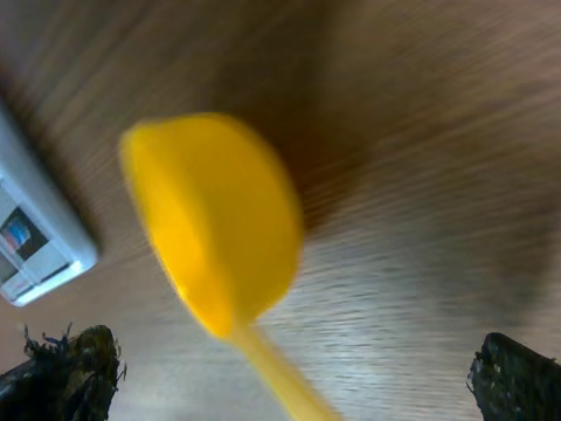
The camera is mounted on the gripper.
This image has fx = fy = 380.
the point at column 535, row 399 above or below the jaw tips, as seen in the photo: Below.
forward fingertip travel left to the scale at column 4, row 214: 0.121 meters.
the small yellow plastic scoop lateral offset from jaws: 0.023 meters left.
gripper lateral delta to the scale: 0.170 meters left.
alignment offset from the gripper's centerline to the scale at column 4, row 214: 0.170 meters left, then 0.021 meters down.
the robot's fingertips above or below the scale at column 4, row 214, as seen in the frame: Below.
